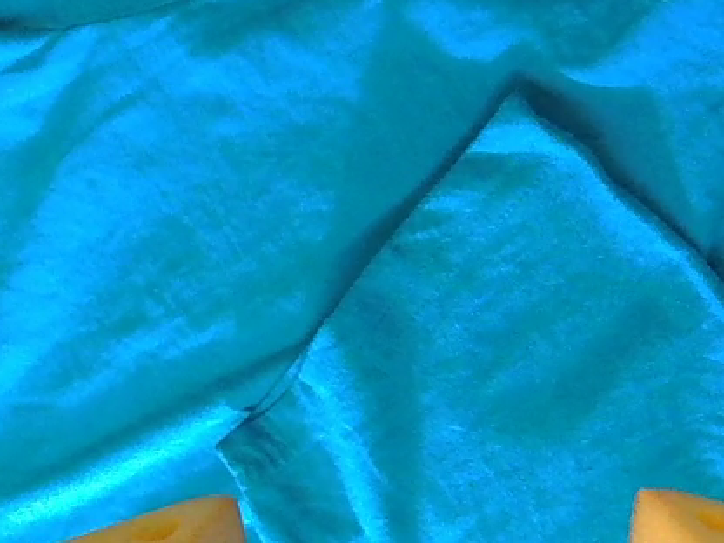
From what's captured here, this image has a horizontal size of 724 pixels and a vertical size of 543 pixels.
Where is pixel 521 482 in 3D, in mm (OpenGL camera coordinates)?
(47, -62, -195)

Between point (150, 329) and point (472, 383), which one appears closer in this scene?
point (472, 383)

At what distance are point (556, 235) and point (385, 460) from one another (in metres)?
0.088

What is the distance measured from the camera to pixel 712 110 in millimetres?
148

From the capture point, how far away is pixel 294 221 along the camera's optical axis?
209 millimetres

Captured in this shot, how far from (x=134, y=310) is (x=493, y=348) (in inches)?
5.11

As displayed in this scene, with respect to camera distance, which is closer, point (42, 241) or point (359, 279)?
point (359, 279)

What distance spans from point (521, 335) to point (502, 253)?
2.4 cm

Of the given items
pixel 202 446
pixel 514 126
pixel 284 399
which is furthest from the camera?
pixel 202 446

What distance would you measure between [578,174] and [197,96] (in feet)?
0.379

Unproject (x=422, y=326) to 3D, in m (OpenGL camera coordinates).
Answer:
(0.018, -0.016, -0.197)

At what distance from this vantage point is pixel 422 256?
0.623 ft

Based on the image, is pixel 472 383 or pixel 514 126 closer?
pixel 514 126

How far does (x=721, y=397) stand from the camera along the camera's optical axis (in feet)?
0.539

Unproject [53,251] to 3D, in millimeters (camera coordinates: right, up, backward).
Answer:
(-110, 7, -254)

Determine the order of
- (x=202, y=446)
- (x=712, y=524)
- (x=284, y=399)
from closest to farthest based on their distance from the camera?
(x=712, y=524) < (x=284, y=399) < (x=202, y=446)

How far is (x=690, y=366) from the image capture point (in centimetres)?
16.6

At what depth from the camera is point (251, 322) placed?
8.95 inches

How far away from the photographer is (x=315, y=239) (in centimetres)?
20.8

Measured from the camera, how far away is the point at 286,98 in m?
0.198

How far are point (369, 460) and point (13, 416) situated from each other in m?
0.171

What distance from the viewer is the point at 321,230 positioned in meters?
0.206

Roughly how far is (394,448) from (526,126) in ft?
0.344
